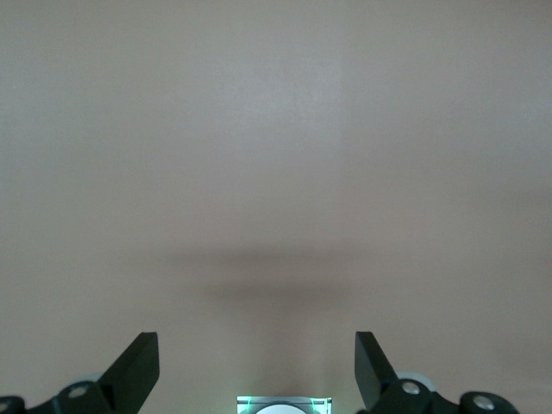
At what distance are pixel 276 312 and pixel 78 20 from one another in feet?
2.040

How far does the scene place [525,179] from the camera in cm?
60.7

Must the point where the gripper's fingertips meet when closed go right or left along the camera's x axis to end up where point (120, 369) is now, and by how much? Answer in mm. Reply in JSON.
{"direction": "left", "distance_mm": 46}

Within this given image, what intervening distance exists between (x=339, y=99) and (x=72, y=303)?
24.79 inches

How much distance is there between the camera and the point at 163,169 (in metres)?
0.600

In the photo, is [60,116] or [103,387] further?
[60,116]

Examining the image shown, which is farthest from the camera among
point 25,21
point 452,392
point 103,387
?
point 452,392

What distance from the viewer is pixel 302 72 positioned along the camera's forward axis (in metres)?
0.575

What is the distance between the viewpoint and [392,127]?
591 millimetres

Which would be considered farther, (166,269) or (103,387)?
(166,269)

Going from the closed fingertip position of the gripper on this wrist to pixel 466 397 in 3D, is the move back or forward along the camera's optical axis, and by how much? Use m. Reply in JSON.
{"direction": "back", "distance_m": 0.067}

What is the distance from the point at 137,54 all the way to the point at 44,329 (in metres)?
0.549

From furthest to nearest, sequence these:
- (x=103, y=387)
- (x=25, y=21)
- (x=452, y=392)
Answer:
1. (x=452, y=392)
2. (x=25, y=21)
3. (x=103, y=387)

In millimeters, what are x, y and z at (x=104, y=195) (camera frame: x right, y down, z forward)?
(-317, -28, 607)

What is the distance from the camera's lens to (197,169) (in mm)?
600

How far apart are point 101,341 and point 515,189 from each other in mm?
840

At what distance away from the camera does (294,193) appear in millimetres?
608

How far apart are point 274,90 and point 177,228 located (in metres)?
0.304

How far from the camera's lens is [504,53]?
0.572m

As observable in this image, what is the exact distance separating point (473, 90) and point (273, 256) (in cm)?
46.2

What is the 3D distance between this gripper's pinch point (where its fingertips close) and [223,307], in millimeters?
503

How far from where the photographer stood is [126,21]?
22.04 inches

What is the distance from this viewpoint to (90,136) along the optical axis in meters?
0.590

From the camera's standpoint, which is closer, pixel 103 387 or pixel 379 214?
pixel 103 387

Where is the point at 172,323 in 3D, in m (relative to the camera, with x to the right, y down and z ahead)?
(-0.207, 0.218, 0.647)

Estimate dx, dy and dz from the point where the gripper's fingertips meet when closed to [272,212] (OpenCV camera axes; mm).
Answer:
(-2, -59, 449)

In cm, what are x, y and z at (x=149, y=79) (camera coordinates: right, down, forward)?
(-22.3, -22.7, 57.5)
